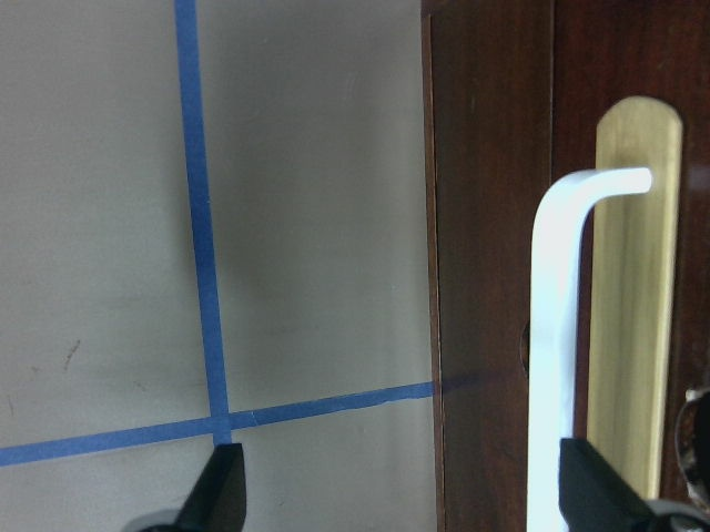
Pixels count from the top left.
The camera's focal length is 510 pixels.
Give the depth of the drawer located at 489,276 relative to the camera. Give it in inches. 9.9 inches
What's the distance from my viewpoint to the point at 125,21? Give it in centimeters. 24.7 centimeters
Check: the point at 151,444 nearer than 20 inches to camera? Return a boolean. true
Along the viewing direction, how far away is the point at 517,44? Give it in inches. 8.3 inches
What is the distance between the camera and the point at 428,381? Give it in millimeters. 329 millimeters
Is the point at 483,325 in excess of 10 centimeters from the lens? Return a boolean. true
